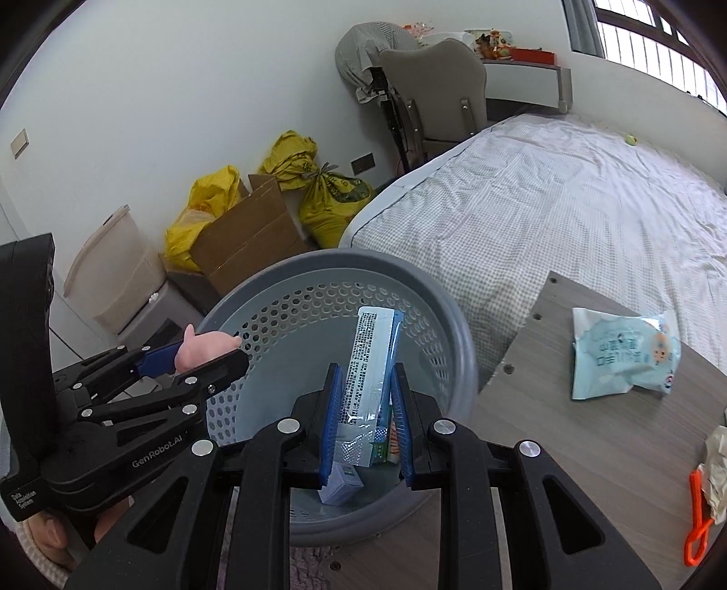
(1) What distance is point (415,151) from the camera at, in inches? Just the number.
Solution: 48.7
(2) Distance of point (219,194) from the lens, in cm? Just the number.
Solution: 76.3
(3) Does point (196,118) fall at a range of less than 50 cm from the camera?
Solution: No
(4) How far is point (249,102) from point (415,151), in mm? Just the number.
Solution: 840
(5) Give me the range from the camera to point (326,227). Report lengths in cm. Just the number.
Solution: 122.7
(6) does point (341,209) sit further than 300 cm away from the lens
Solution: No
